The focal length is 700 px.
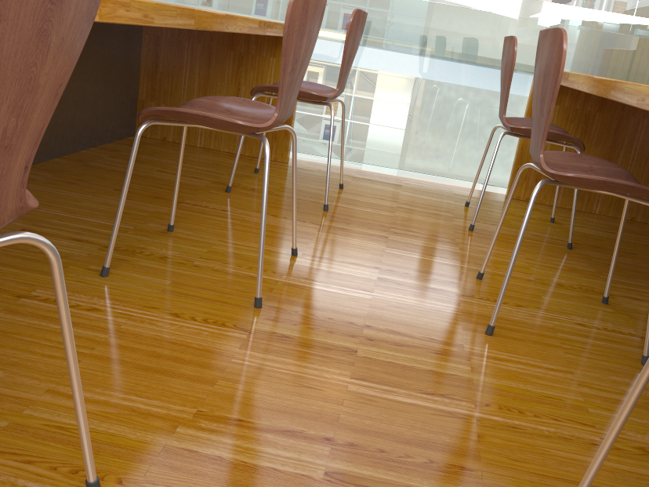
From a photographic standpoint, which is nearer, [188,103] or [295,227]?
[188,103]

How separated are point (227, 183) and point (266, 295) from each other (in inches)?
43.4

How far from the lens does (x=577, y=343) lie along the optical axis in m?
1.64

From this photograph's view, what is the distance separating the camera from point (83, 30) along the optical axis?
2.25 ft

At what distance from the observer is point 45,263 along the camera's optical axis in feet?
5.30

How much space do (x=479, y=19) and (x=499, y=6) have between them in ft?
15.6

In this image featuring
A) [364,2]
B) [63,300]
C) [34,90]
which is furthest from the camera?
[364,2]

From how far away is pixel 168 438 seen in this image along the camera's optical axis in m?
1.04

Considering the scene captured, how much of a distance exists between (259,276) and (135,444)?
0.59 m

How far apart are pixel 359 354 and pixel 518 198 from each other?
2057mm

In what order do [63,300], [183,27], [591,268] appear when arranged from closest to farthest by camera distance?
[63,300]
[183,27]
[591,268]

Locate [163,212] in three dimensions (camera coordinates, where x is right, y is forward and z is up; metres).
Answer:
(-0.49, 2.15, 0.09)

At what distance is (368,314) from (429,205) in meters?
1.29

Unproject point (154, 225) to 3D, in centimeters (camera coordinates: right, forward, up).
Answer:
(-49, 201, 5)

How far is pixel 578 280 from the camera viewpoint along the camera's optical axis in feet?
7.00

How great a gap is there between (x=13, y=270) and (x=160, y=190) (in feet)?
2.94

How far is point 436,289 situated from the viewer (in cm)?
185

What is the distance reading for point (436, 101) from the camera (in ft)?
10.5

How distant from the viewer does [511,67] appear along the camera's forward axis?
238cm

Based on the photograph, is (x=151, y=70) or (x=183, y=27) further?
(x=151, y=70)

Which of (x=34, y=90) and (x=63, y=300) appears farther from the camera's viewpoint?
(x=63, y=300)

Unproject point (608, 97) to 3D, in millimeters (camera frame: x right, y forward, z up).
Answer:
(715, 1729, 367)

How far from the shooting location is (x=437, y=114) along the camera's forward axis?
127 inches
